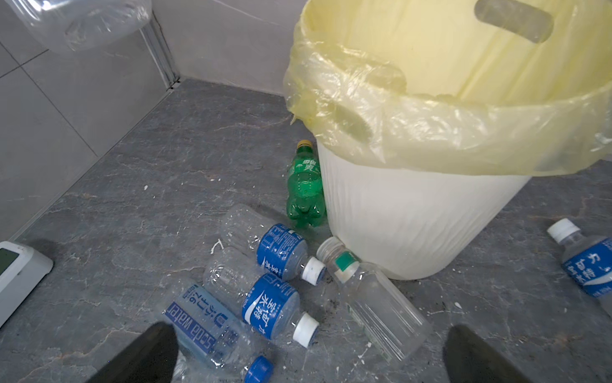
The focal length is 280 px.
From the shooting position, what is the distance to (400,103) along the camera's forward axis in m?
0.166

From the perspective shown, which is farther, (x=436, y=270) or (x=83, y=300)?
(x=83, y=300)

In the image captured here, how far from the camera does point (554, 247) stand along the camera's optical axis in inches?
16.49

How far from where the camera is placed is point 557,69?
10.53 inches

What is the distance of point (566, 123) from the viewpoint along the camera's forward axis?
0.161 meters

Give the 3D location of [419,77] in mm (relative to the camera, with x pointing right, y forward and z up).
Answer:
(167, 403, 159)

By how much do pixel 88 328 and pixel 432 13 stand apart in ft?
2.012

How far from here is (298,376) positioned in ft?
1.164

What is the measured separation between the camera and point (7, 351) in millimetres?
401

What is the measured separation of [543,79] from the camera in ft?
0.933

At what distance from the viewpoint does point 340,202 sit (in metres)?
0.334

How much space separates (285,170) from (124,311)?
323 millimetres

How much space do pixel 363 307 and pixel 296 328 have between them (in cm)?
8.4

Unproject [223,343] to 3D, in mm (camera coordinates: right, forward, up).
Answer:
(-94, 332, -161)

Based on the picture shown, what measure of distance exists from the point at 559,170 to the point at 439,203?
82 mm

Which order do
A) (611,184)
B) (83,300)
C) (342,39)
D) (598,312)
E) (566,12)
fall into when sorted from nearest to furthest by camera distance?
1. (566,12)
2. (342,39)
3. (598,312)
4. (83,300)
5. (611,184)

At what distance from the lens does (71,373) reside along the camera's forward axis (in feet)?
1.242

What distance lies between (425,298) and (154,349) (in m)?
0.386

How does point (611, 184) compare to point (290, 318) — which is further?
point (611, 184)

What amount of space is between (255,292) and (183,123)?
0.459m

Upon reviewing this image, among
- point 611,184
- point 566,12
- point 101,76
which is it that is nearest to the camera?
point 566,12

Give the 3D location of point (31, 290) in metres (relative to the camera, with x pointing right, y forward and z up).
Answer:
(-0.419, 0.441, -0.140)

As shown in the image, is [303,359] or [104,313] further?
[104,313]
